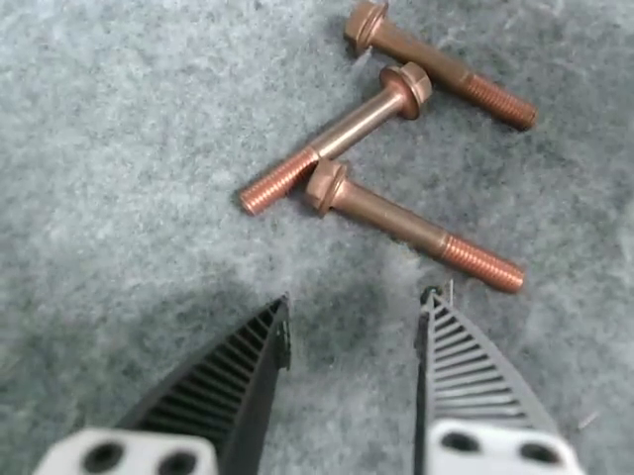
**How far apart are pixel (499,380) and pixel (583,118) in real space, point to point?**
About 0.12 m

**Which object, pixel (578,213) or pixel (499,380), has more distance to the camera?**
Pixel (578,213)

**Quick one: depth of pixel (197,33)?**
About 0.17 m

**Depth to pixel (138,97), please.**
About 0.16 m

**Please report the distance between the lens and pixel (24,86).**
About 0.16 m

